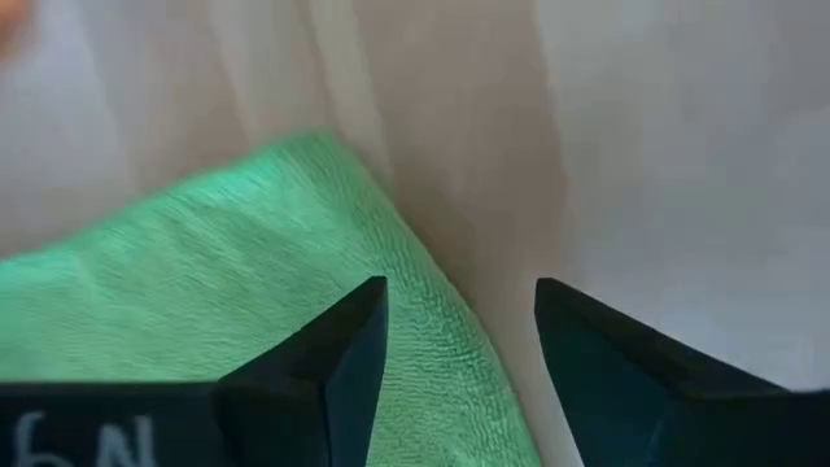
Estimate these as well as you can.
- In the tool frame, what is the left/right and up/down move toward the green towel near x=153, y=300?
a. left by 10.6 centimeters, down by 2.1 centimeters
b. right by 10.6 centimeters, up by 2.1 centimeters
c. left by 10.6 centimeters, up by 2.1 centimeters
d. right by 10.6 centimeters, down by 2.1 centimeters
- a
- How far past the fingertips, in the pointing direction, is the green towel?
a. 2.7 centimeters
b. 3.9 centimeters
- b
